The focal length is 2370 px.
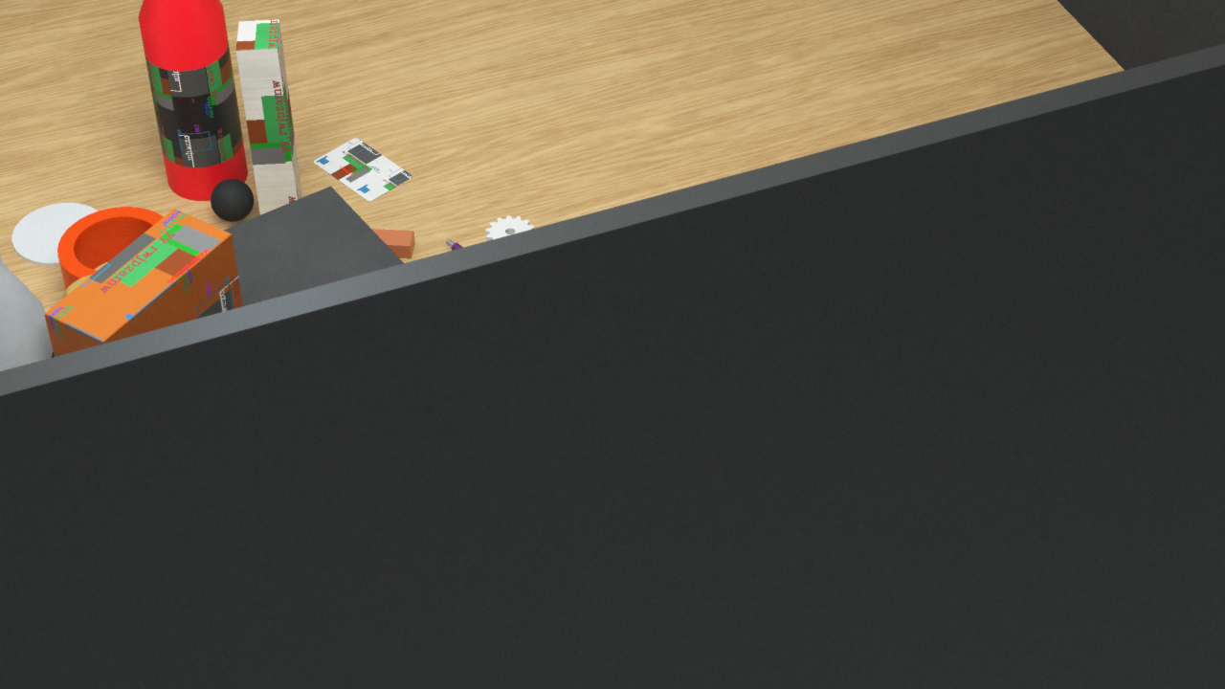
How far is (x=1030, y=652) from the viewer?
6.232 ft

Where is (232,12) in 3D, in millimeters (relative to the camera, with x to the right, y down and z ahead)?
(-394, -344, 2451)

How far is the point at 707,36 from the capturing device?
240.8 cm

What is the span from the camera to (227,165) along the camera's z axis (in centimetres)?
220.8

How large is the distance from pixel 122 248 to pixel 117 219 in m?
0.034

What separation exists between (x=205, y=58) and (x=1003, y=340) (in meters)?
0.839

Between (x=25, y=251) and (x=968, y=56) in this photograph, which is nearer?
(x=25, y=251)

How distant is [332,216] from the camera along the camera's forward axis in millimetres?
2064

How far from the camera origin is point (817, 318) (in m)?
1.549

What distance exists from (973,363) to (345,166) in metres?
0.819

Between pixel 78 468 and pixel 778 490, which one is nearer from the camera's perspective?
pixel 78 468

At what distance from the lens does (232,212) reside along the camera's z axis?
7.142ft

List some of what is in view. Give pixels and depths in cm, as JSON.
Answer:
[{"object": "card", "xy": [363, 169], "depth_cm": 225.4}]

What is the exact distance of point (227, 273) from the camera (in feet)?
6.143

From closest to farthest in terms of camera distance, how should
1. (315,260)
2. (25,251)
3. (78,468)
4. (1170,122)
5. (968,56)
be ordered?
(78,468) → (1170,122) → (315,260) → (25,251) → (968,56)

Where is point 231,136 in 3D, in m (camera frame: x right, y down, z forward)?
(-0.354, -0.193, 2.194)

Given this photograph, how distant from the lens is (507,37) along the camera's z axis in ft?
7.913

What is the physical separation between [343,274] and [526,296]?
1.965ft
